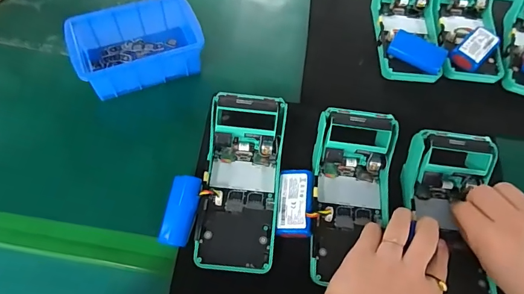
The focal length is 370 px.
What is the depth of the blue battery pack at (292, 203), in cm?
37.2
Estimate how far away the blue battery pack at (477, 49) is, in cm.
47.8
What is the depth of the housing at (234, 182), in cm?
36.6
